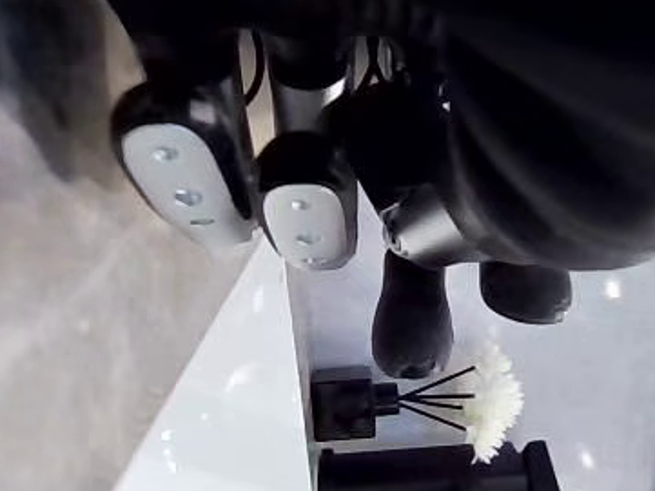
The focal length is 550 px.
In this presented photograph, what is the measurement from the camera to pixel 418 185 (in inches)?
3.60

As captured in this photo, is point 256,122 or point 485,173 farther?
point 256,122

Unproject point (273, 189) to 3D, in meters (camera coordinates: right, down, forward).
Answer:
(-0.009, -0.009, 0.091)

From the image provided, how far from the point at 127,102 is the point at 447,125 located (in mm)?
48

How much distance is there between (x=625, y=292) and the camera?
395 mm

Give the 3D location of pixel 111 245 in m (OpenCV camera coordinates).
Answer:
(-0.043, 0.001, 0.117)

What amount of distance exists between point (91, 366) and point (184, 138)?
0.163 feet

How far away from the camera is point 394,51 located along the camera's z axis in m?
0.086

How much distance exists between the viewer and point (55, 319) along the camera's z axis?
3.88 inches

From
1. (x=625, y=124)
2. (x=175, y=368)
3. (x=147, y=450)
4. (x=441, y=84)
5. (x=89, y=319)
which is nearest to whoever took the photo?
(x=625, y=124)

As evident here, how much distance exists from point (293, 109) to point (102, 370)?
0.209ft

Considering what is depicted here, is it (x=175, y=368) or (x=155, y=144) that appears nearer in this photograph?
(x=155, y=144)

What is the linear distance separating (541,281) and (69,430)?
0.314ft

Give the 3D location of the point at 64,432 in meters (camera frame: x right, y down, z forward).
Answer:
(-0.045, 0.033, 0.099)

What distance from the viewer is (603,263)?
7.2 cm

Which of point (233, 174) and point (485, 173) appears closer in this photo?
point (485, 173)

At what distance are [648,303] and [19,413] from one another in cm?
42.8

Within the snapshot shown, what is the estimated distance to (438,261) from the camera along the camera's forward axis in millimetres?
102

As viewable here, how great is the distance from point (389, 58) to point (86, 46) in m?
0.057

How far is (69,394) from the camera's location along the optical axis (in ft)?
0.335

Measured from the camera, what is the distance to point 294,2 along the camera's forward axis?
0.238ft

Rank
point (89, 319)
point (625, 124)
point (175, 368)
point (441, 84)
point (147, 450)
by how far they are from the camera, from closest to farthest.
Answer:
point (625, 124), point (441, 84), point (89, 319), point (175, 368), point (147, 450)

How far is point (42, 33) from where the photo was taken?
98mm
